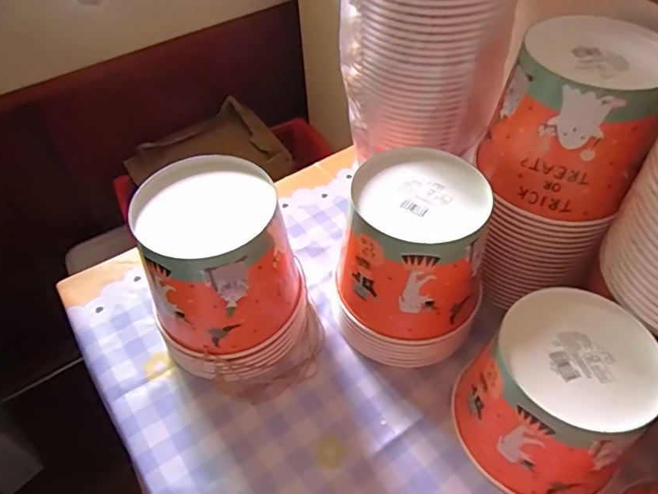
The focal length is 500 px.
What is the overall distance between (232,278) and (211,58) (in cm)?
82.0

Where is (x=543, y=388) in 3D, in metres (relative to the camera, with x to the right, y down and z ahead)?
(0.172, 0.113, 0.401)

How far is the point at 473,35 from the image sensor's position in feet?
1.553

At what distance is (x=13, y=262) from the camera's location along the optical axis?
1.123 meters

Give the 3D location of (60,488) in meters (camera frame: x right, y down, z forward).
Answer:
(-0.639, 0.575, 1.210)

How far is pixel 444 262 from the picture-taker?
446 millimetres

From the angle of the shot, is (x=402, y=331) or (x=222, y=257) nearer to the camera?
(x=222, y=257)

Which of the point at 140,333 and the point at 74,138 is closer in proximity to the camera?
the point at 140,333

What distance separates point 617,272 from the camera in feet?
1.448

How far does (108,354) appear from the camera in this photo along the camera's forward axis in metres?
0.569

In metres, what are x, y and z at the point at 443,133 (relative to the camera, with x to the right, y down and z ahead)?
(0.127, -0.126, 0.557)

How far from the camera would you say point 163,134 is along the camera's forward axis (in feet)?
3.705

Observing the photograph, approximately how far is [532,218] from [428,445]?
253 millimetres

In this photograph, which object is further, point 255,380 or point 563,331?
point 255,380

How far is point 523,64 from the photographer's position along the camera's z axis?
454mm

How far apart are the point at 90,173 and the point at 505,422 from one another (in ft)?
3.198

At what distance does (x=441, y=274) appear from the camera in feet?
1.487

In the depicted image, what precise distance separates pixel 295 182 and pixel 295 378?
0.326 metres

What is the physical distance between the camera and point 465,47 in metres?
0.475

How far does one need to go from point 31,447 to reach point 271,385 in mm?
980

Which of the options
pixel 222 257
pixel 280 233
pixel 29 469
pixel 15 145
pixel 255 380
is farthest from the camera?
pixel 29 469

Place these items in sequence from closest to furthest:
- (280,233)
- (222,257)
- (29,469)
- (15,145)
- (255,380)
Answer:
1. (222,257)
2. (280,233)
3. (255,380)
4. (15,145)
5. (29,469)

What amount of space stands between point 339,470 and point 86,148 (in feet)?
2.782
